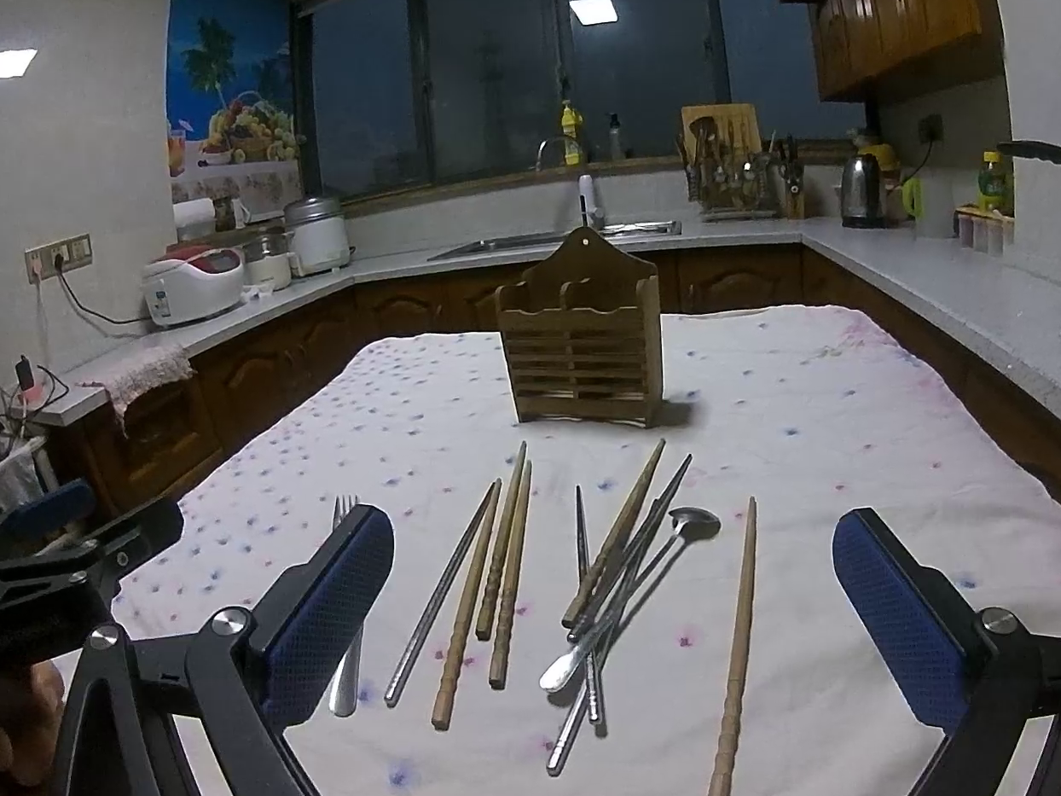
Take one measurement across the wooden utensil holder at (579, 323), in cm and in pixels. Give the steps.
Real size ≈ 19.1 cm
Opposite edges: (575, 230), (581, 418)
Apparent size = √((581 - 575)² + (418 - 230)²) = 188 px
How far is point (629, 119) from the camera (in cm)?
202.4
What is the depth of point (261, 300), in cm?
137.5
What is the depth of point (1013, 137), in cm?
72.2
